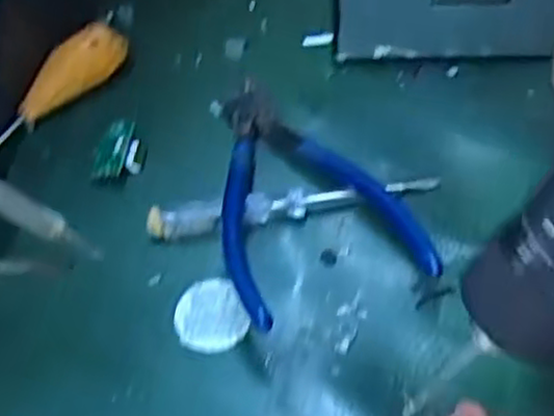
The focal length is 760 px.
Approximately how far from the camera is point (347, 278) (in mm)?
353

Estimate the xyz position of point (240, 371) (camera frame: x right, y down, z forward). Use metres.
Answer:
(-0.016, 0.073, 0.337)

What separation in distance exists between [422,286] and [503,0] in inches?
5.68

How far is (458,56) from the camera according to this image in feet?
1.31

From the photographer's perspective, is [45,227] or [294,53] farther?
[294,53]

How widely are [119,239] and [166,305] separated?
0.04 m

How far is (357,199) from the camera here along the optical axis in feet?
1.19

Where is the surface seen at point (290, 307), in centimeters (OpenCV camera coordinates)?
(0.6, 4.6, 34.7)

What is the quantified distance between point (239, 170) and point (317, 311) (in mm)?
78

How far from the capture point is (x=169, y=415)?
33.1 cm

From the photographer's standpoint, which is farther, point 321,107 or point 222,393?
point 321,107

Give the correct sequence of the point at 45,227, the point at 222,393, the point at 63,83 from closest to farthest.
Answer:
the point at 45,227, the point at 222,393, the point at 63,83

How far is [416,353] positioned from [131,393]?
0.13m

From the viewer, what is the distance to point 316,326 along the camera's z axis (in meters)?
0.34

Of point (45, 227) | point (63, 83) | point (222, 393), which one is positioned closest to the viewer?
point (45, 227)

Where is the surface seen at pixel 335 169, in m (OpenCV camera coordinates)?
(0.028, -0.019, 0.365)

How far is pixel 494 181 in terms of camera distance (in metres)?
0.38

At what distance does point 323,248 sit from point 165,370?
9.2 centimetres

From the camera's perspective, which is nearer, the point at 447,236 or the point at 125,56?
the point at 447,236

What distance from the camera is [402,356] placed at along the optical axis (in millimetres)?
337

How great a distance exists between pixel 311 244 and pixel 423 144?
8.3 centimetres

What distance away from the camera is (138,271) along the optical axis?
357 millimetres

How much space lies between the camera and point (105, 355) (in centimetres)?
33.7
